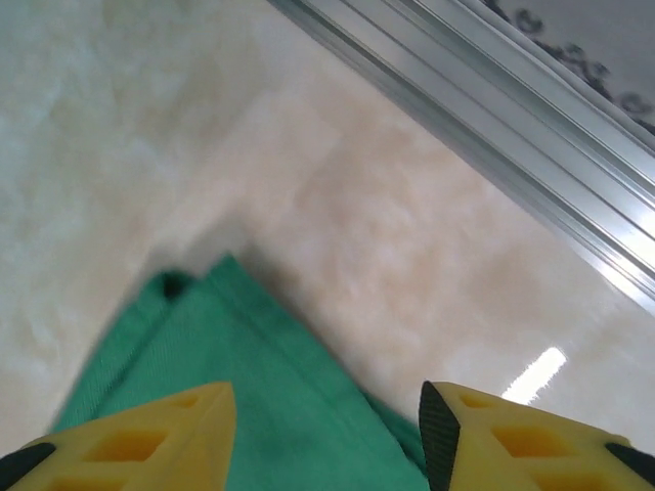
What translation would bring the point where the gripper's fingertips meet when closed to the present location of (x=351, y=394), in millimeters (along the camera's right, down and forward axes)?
(9, 23, 69)

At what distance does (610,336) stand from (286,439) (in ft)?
0.451

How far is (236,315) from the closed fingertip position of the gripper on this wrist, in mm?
81

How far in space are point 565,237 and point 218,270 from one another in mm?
138

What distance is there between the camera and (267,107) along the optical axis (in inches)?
6.25

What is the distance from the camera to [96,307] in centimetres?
17.6

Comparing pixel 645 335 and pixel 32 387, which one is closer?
pixel 645 335

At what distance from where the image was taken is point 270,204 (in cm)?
16.3

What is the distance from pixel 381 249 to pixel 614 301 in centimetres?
9.2

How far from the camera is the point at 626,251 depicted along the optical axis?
0.528 feet

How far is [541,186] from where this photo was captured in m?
0.164

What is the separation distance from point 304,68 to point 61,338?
158 mm

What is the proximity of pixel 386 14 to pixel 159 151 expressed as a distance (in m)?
0.108

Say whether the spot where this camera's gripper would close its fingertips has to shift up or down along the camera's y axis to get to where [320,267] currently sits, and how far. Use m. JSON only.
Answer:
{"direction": "up", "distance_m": 0.028}

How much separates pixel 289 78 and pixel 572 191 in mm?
124

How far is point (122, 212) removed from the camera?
0.169 meters

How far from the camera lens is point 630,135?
0.189 m

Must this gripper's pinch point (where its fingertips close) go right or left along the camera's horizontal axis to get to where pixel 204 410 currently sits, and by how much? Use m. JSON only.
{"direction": "left", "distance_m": 0.024}

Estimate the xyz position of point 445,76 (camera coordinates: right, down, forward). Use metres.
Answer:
(0.048, -0.071, 0.163)

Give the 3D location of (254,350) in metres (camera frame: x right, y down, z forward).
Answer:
(-0.030, 0.041, 0.166)

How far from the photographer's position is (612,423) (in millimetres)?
160

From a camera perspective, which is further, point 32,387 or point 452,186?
point 32,387

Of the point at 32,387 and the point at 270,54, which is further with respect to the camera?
the point at 32,387

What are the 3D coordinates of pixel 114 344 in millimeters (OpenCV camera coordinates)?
(-92, 41, 172)

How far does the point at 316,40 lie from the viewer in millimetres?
155
